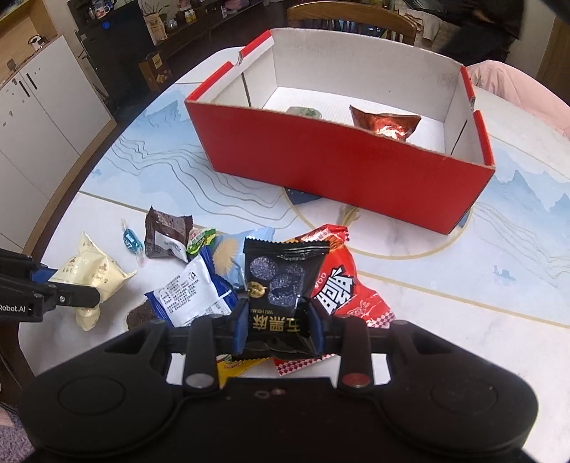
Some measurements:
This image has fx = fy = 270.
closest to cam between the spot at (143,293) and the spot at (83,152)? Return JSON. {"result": "spot at (143,293)"}
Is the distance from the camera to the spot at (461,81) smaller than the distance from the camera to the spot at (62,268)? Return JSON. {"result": false}
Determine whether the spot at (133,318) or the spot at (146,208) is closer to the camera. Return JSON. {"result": "spot at (133,318)"}
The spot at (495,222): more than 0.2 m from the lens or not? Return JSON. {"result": true}
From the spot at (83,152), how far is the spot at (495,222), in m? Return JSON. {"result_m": 2.275}
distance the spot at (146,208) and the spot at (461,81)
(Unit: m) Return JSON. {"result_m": 0.432}
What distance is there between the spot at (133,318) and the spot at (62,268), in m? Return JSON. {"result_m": 0.087}
